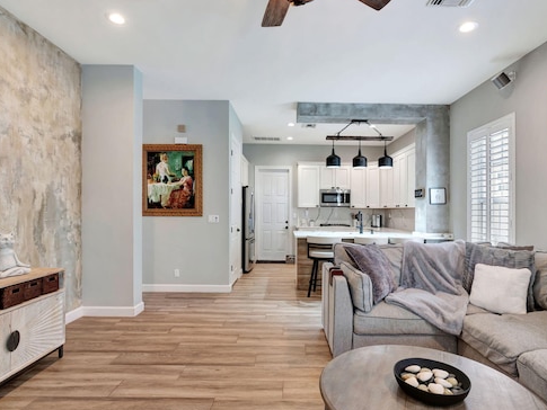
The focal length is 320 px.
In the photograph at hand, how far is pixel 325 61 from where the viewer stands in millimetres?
3389

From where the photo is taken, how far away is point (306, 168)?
720 cm

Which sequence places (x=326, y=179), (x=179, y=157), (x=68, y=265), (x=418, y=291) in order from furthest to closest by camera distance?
(x=326, y=179), (x=179, y=157), (x=68, y=265), (x=418, y=291)

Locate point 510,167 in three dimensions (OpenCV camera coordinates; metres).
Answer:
(2.62, -0.41, 3.36)

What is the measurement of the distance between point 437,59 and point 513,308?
254 cm

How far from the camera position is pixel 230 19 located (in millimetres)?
2728

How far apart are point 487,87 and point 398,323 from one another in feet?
10.5

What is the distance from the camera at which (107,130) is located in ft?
12.2

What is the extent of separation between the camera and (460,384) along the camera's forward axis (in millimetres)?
1240

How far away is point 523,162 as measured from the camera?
3.16 metres

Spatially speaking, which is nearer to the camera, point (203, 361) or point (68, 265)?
point (203, 361)

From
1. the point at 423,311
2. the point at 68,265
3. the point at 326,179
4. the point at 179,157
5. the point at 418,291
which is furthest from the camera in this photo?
the point at 326,179

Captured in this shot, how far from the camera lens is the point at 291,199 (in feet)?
24.3

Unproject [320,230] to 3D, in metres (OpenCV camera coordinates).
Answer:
(0.97, 0.52, 6.29)

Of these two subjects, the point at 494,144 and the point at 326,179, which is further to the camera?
the point at 326,179

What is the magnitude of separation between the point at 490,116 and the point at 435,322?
2.81 metres

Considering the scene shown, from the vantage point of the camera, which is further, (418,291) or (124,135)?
(124,135)

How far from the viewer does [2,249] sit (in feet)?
7.79

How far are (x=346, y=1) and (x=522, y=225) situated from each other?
112 inches

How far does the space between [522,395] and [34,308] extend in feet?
9.88

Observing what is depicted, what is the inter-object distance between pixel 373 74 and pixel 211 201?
8.97 ft

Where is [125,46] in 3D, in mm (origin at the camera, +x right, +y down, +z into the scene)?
(-1461, -1573, 3280)

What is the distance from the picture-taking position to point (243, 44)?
3.12 m
